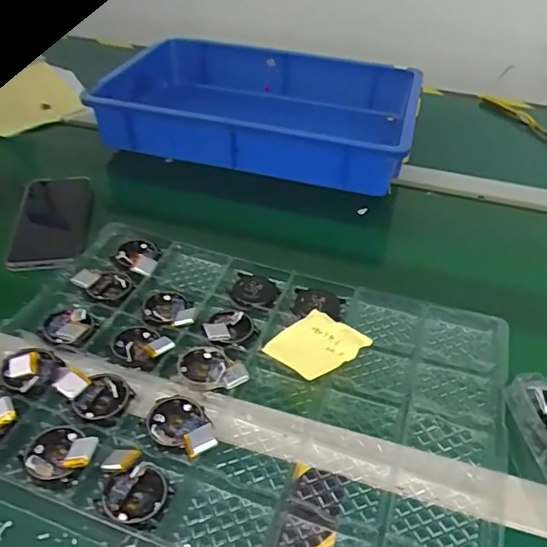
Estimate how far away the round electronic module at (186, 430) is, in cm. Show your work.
Opposite edges: (145, 427), (213, 427)
Physical span ≈ 5.2 cm
Apparent span = 213 - 145 = 68 px
Focal length ≈ 520 px
Distance = focal length * physical span / apparent span = 520 * 5.2 / 68 = 39.8 cm
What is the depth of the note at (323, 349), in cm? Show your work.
Opposite edges: (261, 351), (372, 340)
Physical span ≈ 10.0 cm
Apparent span = sqrt((372 - 261)^2 + (351 - 340)^2) = 112 px
Distance = focal length * physical span / apparent span = 520 * 10.0 / 112 = 46.4 cm
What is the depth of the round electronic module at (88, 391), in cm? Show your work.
Opposite edges: (53, 388), (131, 388)
Physical span ≈ 6.4 cm
Apparent span = 131 - 53 = 78 px
Distance = focal length * physical span / apparent span = 520 * 6.4 / 78 = 42.7 cm
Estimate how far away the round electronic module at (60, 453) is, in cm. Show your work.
Opposite edges: (23, 453), (94, 453)
Physical span ≈ 5.3 cm
Apparent span = 94 - 23 = 71 px
Distance = focal length * physical span / apparent span = 520 * 5.3 / 71 = 38.8 cm
